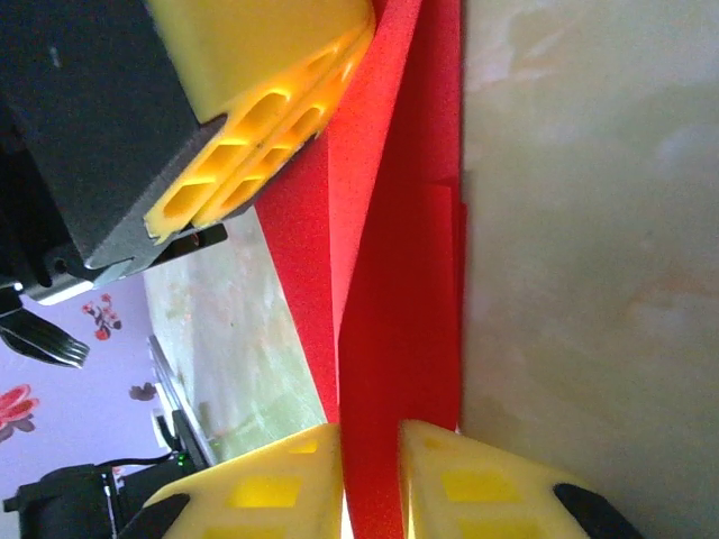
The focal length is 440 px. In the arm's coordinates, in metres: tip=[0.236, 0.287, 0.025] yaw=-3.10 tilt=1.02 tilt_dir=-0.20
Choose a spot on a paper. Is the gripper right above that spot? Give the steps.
Paper: pixel (404, 281)
Spot straight below the gripper: (370, 441)
Error right in the picture ≈ 0.001 m
Error up in the picture ≈ 0.034 m
Picture right, in the arm's axes = (cos(yaw), sin(yaw)) = (cos(-3.10), sin(-3.10)) = (-0.999, -0.042)
Picture up, in the arm's axes = (-sin(yaw), cos(yaw)) = (0.042, -0.999)
Move = error right × picture right + error up × picture up = 0.001 × (-0.999, -0.042) + 0.034 × (0.042, -0.999) = (0.000, -0.034) m
Target = tip + move = (0.236, 0.287) + (0.000, -0.034) = (0.236, 0.253) m
Distance to move = √(0.000² + (-0.034)²) = 0.034 m
Lined up (within 0.02 m)? 0.034 ≥ 0.02, so no
